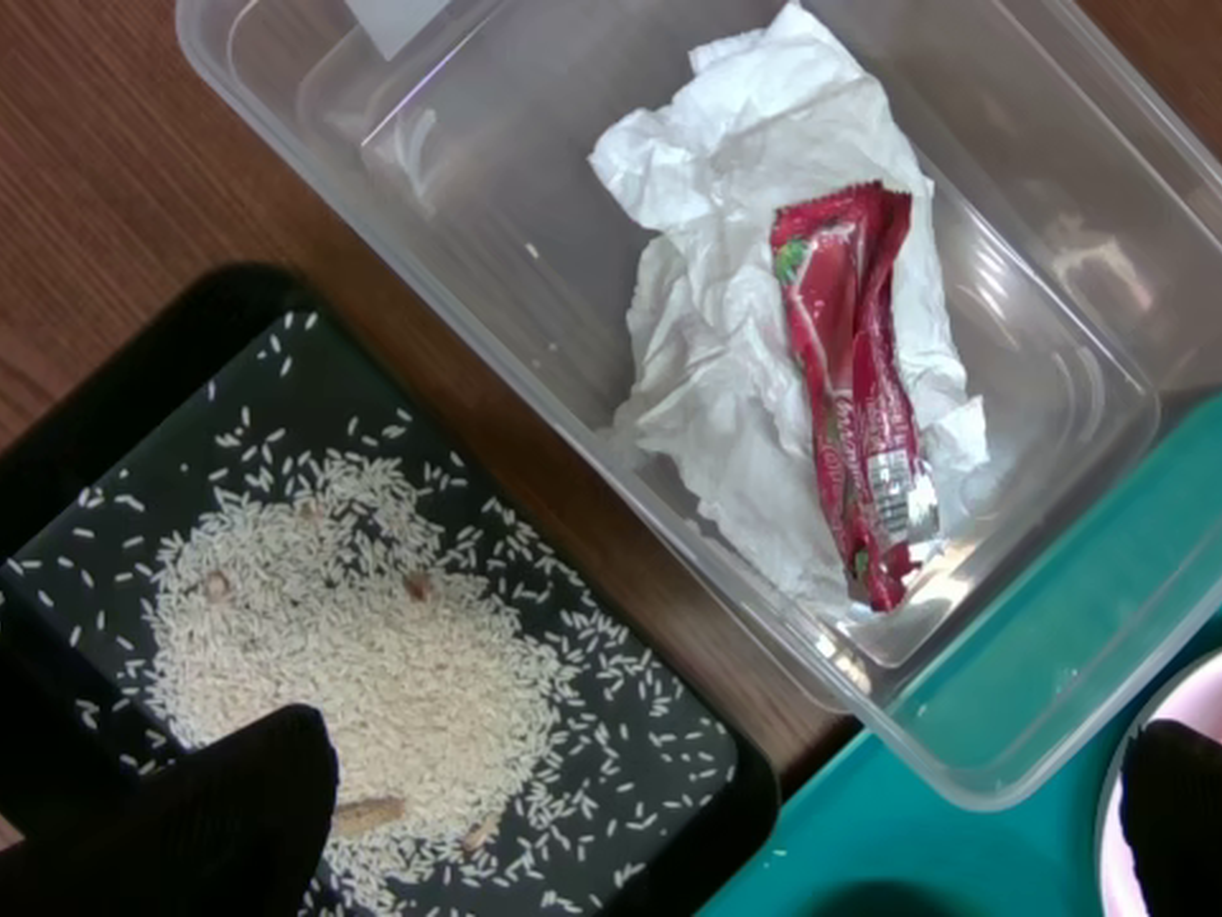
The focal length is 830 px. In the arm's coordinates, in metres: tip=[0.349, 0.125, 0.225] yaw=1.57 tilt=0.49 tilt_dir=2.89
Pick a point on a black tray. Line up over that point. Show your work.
Black tray: pixel (248, 340)
Going straight down, the gripper lands at: (653, 556)
Error right in the image ~ -0.152 m
Error up in the image ~ 0.081 m
Image right, in the arm's axes = (cos(yaw), sin(yaw)) = (cos(1.57), sin(1.57)) = (0.001, 1.000)
Image up, in the arm's axes = (-sin(yaw), cos(yaw)) = (-1.000, 0.001)
Move = error right * image right + error up * image up = -0.152 * (0.001, 1.000) + 0.081 * (-1.000, 0.001) = (-0.081, -0.152) m
New position = tip + move = (0.349, 0.125) + (-0.081, -0.152) = (0.268, -0.027) m
Distance to move = sqrt((-0.081)**2 + (-0.152)**2) = 0.172 m
Already lined up (within 0.02 m)? 0.172 >= 0.02, so no
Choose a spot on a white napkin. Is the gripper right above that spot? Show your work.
White napkin: pixel (772, 136)
Going straight down, the gripper lands at: (653, 556)
Error right in the image ~ 0.039 m
Error up in the image ~ 0.151 m
Image right, in the arm's axes = (cos(yaw), sin(yaw)) = (cos(1.57), sin(1.57)) = (0.001, 1.000)
Image up, in the arm's axes = (-sin(yaw), cos(yaw)) = (-1.000, 0.001)
Move = error right * image right + error up * image up = 0.039 * (0.001, 1.000) + 0.151 * (-1.000, 0.001) = (-0.151, 0.039) m
New position = tip + move = (0.349, 0.125) + (-0.151, 0.039) = (0.198, 0.164) m
Distance to move = sqrt((-0.151)**2 + 0.039**2) = 0.156 m
Lined up (within 0.02 m)? 0.156 >= 0.02, so no
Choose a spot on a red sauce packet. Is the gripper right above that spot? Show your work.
Red sauce packet: pixel (841, 233)
Going straight down, the gripper lands at: (653, 556)
Error right in the image ~ 0.058 m
Error up in the image ~ 0.111 m
Image right, in the arm's axes = (cos(yaw), sin(yaw)) = (cos(1.57), sin(1.57)) = (0.001, 1.000)
Image up, in the arm's axes = (-sin(yaw), cos(yaw)) = (-1.000, 0.001)
Move = error right * image right + error up * image up = 0.058 * (0.001, 1.000) + 0.111 * (-1.000, 0.001) = (-0.111, 0.058) m
New position = tip + move = (0.349, 0.125) + (-0.111, 0.058) = (0.238, 0.183) m
Distance to move = sqrt((-0.111)**2 + 0.058**2) = 0.125 m
Lined up (within 0.02 m)? 0.125 >= 0.02, so no
